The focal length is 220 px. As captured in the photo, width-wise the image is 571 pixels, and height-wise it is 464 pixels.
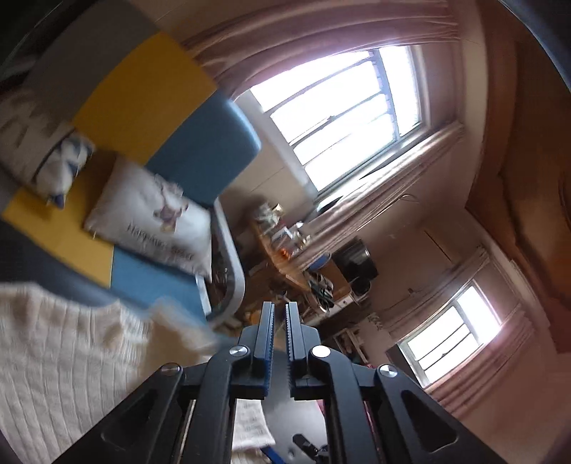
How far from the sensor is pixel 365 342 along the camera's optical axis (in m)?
2.472

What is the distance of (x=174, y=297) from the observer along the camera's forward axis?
64.8 centimetres

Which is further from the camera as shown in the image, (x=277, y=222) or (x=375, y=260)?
(x=375, y=260)

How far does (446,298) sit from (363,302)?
3.831 feet

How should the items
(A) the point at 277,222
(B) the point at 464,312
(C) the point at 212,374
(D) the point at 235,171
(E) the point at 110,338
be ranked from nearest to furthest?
1. (C) the point at 212,374
2. (E) the point at 110,338
3. (D) the point at 235,171
4. (A) the point at 277,222
5. (B) the point at 464,312

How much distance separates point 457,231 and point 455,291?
2.881 feet

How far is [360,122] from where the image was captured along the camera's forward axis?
1.369m

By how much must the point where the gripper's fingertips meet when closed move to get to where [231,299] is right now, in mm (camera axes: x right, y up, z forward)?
(-166, -136, 580)

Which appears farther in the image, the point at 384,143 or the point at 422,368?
the point at 422,368

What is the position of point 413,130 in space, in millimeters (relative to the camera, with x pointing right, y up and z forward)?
(1234, 1107, 1543)

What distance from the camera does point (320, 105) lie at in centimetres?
116.9

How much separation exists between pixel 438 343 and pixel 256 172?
2978mm

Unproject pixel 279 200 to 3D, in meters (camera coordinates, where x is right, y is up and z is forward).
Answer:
(-0.013, 0.342, 1.527)

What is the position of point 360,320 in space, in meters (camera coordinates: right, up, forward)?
(1.030, -0.930, 2.621)

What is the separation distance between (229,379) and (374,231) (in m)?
2.529

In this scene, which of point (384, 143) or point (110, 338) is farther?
point (384, 143)

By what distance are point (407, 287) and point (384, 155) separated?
179.4cm

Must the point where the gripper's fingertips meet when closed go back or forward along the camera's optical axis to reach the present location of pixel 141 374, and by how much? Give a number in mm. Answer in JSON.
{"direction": "forward", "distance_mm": 83}

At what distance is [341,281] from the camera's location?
2.168m

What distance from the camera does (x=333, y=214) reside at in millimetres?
1625

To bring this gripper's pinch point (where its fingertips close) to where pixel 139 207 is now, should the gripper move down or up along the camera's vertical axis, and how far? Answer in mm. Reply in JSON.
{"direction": "up", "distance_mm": 166}

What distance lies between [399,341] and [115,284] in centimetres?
293.9

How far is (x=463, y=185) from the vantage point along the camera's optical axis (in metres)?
1.935

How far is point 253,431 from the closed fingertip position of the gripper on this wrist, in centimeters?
33.3

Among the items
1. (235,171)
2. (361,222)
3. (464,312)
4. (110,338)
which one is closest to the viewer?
(110,338)

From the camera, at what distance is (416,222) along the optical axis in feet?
8.562

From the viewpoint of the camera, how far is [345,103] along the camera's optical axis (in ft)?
3.966
